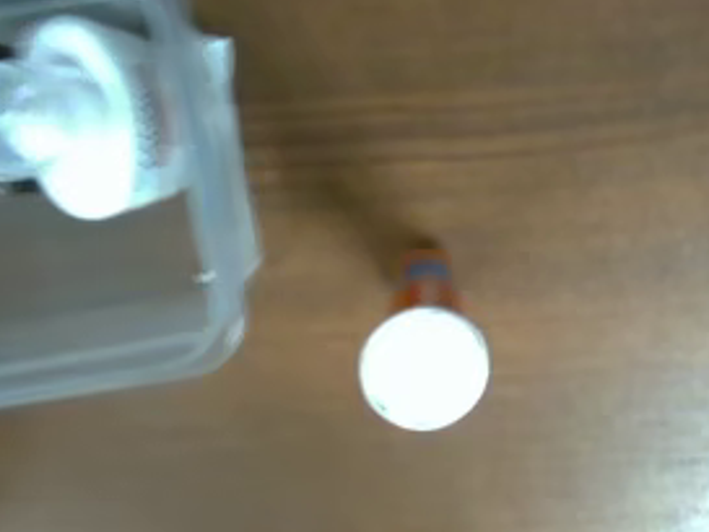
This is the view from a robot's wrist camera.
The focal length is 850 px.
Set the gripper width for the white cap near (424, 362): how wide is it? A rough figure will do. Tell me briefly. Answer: Looks like 36 mm.
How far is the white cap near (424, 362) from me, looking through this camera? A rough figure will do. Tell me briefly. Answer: The camera is 232 mm from the white cap near (424, 362).
